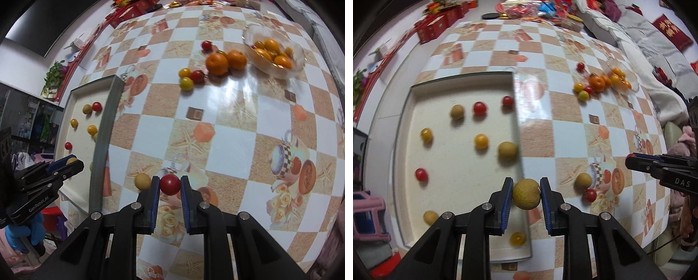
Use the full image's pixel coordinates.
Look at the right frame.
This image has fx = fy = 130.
**Question:** Which of these is closer to the viewer: the white tray near (457, 172) or the spot at (531, 70)? Use a full sentence.
**Answer:** Comparing the white tray near (457, 172) and the spot at (531, 70), the smaller distance from the camera belongs to the white tray near (457, 172).

**Question:** From the camera, how far is the brownish-green longan near (526, 194)? Use a full sentence.
**Answer:** In this image, the depth of the brownish-green longan near (526, 194) is roughly 4.1 inches.

**Question:** Does the gap between the lens and the spot at (529, 109) exceed 4 inches?
**Answer:** yes

**Question:** How far back from the lens is the checked tablecloth near (569, 133)? Use a full sentence.
**Answer:** Measured from the camera, the checked tablecloth near (569, 133) is 8.8 inches away.

**Question:** I'd like to know which is nearer the camera: the spot at (617, 98) or the spot at (419, 163). Use a full sentence.
**Answer:** Between the spot at (617, 98) and the spot at (419, 163), the one more in the foreground is the spot at (419, 163).

**Question:** Could you tell me how far apart the spot at (419, 163) and the brownish-green longan near (526, 194) really are? Use a full sentence.
**Answer:** The actual distance between the spot at (419, 163) and the brownish-green longan near (526, 194) is close to 7.4 inches.

**Question:** Say how far the spot at (522, 255) is from the checked tablecloth near (569, 133). Reply in plain English.
**Answer:** Straight-line distance, the spot at (522, 255) to the checked tablecloth near (569, 133): 8.1 inches.

